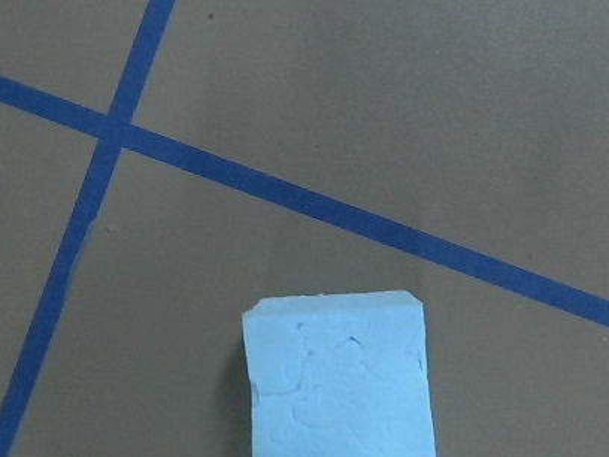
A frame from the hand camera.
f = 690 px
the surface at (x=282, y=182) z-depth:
28 cm
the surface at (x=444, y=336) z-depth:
27 cm
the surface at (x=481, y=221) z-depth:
27 cm
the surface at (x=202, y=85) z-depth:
28 cm
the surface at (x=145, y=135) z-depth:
28 cm
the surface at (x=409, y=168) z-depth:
27 cm
